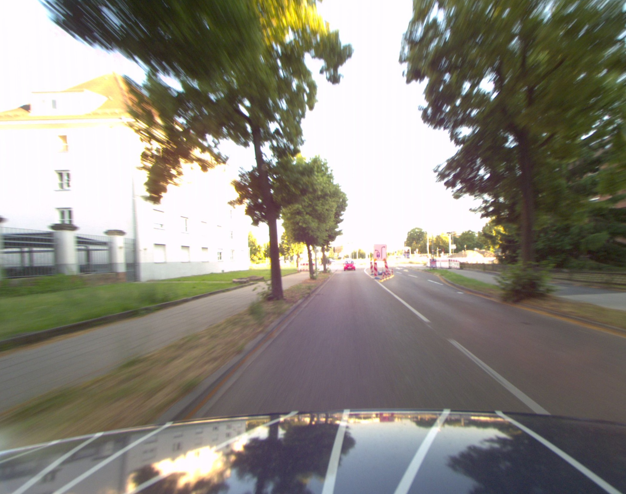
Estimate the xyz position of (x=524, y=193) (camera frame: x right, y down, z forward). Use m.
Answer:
(6.64, -1.66, 8.60)

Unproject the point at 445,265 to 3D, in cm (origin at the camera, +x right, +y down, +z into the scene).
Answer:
(1492, 213, 3147)

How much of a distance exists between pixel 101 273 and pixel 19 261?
19.7 feet

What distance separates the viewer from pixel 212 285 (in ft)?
61.6

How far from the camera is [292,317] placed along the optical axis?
28.9 feet

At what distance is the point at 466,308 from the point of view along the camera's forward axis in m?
8.93

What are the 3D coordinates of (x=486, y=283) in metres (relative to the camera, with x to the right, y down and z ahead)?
(9.56, 1.99, 15.12)

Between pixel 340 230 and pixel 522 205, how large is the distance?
21.7 meters

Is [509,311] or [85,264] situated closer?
[509,311]

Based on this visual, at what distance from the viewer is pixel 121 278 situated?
2093 centimetres

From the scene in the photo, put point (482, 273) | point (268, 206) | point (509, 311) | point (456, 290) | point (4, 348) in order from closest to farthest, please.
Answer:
point (4, 348)
point (509, 311)
point (268, 206)
point (456, 290)
point (482, 273)

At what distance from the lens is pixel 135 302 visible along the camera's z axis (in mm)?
10733

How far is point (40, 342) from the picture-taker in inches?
246

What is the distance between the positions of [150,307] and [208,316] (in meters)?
2.32

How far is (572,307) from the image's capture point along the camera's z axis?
24.2 ft

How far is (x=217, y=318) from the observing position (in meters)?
8.72

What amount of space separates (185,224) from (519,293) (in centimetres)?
2838

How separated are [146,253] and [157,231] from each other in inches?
84.8

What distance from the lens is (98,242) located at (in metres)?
19.9

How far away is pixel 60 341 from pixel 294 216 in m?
14.0

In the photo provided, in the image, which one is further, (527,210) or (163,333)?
(527,210)

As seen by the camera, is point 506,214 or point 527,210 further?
point 506,214

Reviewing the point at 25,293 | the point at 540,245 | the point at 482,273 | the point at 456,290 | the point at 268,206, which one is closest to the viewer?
the point at 268,206
